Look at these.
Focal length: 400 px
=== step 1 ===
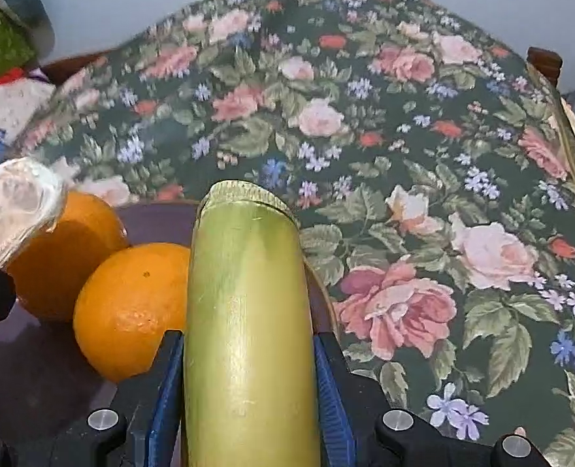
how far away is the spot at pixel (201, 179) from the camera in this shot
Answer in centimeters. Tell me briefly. About 26.7 cm from the camera.
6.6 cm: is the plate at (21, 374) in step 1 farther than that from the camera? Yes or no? yes
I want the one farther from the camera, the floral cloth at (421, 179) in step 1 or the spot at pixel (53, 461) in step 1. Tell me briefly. The floral cloth at (421, 179) in step 1.
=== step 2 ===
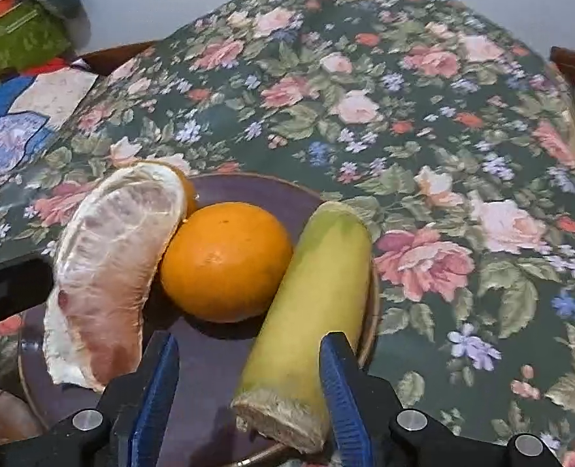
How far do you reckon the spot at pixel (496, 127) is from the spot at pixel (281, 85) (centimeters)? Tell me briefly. approx 20.1 cm
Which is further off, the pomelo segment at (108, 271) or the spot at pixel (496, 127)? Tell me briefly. The spot at pixel (496, 127), by depth.
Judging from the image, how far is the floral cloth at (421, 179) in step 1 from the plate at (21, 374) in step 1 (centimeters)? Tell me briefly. About 25.4 cm apart.
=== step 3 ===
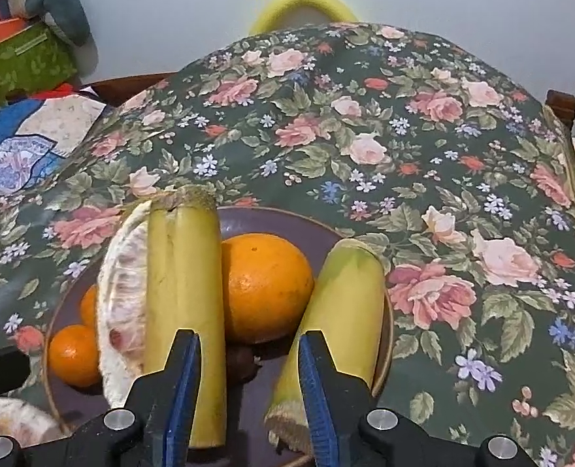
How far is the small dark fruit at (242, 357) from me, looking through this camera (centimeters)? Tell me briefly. The small dark fruit at (242, 357) sits about 19.3 cm away.
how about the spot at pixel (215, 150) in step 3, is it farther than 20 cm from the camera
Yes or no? yes
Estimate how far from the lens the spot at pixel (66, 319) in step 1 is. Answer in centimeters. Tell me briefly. I'd say 17.3 cm.
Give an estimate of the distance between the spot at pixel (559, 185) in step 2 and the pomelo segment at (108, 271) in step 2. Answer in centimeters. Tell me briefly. Somewhere around 31.4 cm.
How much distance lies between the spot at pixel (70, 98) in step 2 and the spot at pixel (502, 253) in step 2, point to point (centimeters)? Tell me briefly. Roughly 89.7 cm in a straight line.
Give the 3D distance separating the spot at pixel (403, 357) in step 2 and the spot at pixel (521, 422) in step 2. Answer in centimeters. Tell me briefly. About 7.0 cm.
